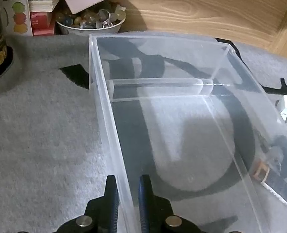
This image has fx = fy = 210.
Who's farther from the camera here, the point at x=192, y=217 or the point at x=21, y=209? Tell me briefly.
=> The point at x=192, y=217 is deeper.
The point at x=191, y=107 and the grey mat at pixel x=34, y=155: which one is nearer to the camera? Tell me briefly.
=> Pretty sure it's the grey mat at pixel x=34, y=155.
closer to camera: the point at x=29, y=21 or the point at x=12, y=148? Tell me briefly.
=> The point at x=12, y=148, by the look of it.
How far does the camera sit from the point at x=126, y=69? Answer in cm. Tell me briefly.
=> Roughly 21.7cm from the viewpoint.
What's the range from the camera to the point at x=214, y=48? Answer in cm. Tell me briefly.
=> Roughly 22.0cm from the viewpoint.
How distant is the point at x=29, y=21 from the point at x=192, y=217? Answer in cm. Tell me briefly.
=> Estimated: 29.4cm.
